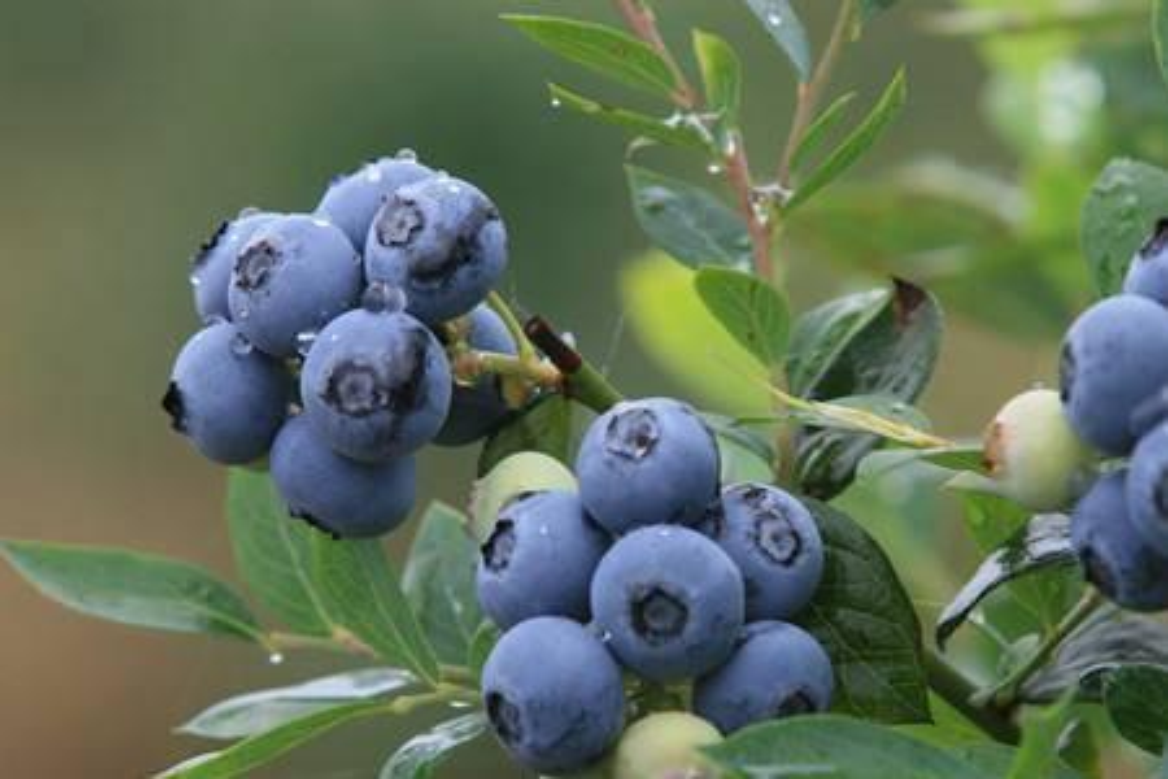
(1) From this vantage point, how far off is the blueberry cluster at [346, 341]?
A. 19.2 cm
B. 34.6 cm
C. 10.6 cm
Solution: B. 34.6 cm
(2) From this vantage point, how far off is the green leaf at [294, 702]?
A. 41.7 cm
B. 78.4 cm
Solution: A. 41.7 cm
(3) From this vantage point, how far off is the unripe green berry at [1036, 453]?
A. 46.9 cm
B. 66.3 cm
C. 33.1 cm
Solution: C. 33.1 cm
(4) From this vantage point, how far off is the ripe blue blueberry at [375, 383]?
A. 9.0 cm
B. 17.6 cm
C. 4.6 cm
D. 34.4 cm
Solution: D. 34.4 cm
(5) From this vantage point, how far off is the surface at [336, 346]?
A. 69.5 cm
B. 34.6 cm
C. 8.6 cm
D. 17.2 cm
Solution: B. 34.6 cm
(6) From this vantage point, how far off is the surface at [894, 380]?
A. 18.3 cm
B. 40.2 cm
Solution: B. 40.2 cm
